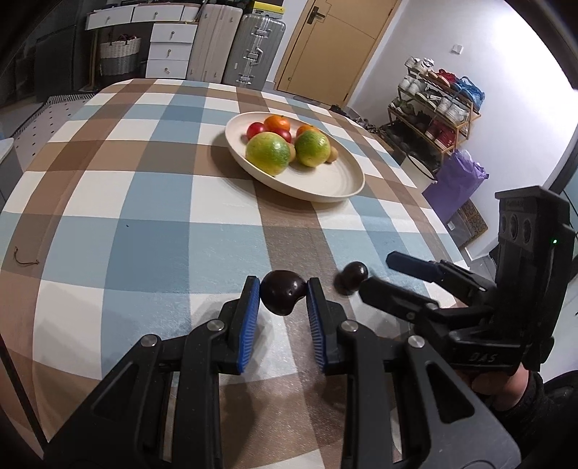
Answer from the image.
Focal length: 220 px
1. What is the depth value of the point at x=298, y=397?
About 116 millimeters
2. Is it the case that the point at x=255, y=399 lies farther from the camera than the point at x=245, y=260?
No
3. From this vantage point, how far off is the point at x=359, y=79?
About 2116 millimeters
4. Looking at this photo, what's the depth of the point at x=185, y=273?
About 149 millimeters
